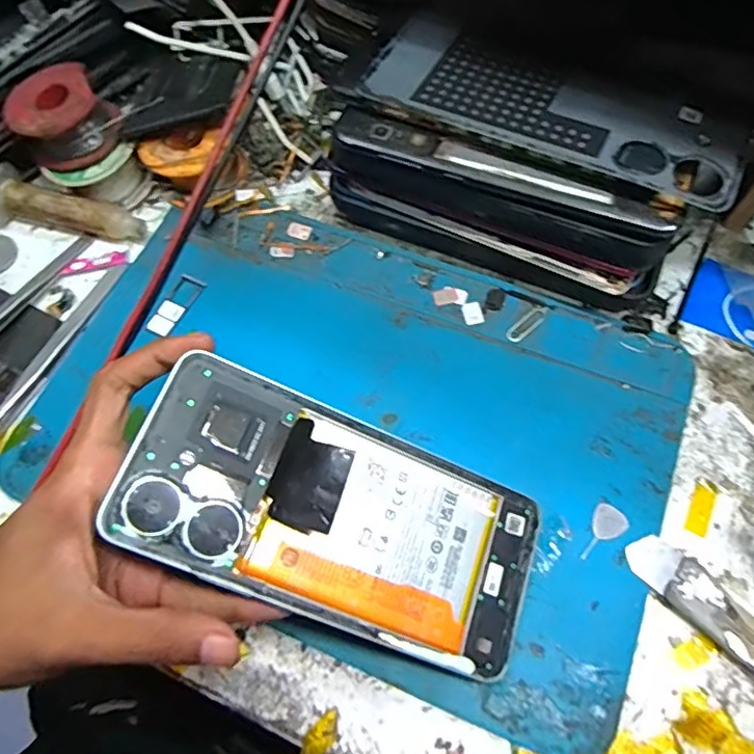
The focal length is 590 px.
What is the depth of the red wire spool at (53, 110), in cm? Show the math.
Edges: (30, 75), (98, 162)
Physical size parallel to the image plane ≈ 6.1 cm
Size in pixels = sqrt((98 - 30)^2 + (162 - 75)^2) = 110 px
Depth = focal length * physical size / size in pixels = 590 * 6.1 / 110 = 32.7 cm
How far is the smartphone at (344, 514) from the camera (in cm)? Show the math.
Edges: (134, 439), (519, 610)
Physical size parallel to the image plane ≈ 16.4 cm
Size in pixels = sqrt((519 - 134)^2 + (610 - 439)^2) = 421 px
Depth = focal length * physical size / size in pixels = 590 * 16.4 / 421 = 23.0 cm
